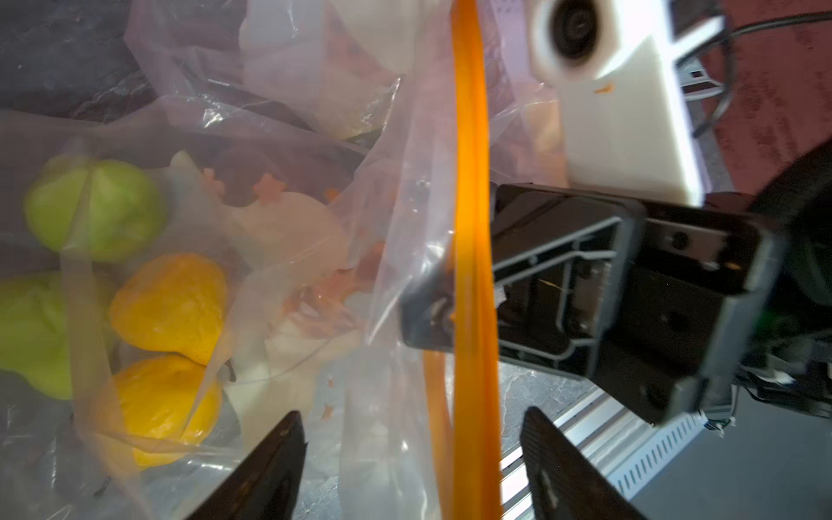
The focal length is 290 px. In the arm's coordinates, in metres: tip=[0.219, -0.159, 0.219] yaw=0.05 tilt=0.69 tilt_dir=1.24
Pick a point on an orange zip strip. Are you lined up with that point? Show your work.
Orange zip strip: pixel (483, 385)
Going straight down, the gripper lands at: (353, 348)
Offset right in the image: about 0.011 m
Offset up in the image: about 0.016 m (measured in the arm's xy plane; from this camera angle, the point appears below the landing spot)
Image right, in the arm's axes = (cos(yaw), sin(yaw)) = (cos(0.05), sin(0.05)) = (0.999, 0.050)
Image up, in the arm's axes = (-sin(yaw), cos(yaw)) = (-0.050, 0.999)
Move = offset right * image right + offset up * image up = 0.011 * (0.999, 0.050) + 0.016 * (-0.050, 0.999) = (0.010, 0.017) m
New position = tip + move = (0.219, -0.159) + (0.010, 0.017) = (0.229, -0.142) m
Length of the move = sqrt(0.010^2 + 0.017^2) = 0.01972 m
Lined up (within 0.02 m)? 0.01972 < 0.02, so yes
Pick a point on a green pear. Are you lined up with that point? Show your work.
Green pear: pixel (125, 215)
Going straight down, the gripper lands at: (353, 348)
Offset right in the image: about -0.181 m
Offset up in the image: about 0.104 m
Image right, in the arm's axes = (cos(yaw), sin(yaw)) = (cos(0.05), sin(0.05)) = (0.999, 0.050)
Image up, in the arm's axes = (-sin(yaw), cos(yaw)) = (-0.050, 0.999)
Move = offset right * image right + offset up * image up = -0.181 * (0.999, 0.050) + 0.104 * (-0.050, 0.999) = (-0.186, 0.095) m
New position = tip + move = (0.219, -0.159) + (-0.186, 0.095) = (0.033, -0.064) m
Length of the move = sqrt((-0.186)^2 + 0.095^2) = 0.209 m
Lined up (within 0.02 m)? 0.209 >= 0.02, so no
